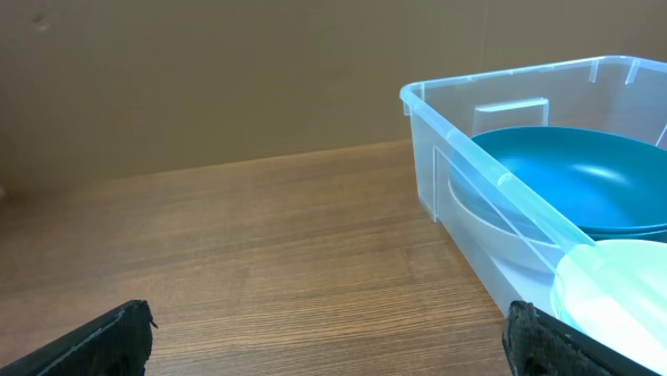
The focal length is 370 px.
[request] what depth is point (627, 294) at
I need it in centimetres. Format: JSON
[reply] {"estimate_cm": 13.9}
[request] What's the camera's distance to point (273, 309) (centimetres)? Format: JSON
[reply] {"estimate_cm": 32.6}
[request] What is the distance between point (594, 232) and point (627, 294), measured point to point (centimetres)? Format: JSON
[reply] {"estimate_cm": 14.7}
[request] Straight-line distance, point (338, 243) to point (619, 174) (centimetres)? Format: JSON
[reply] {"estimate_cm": 29.2}
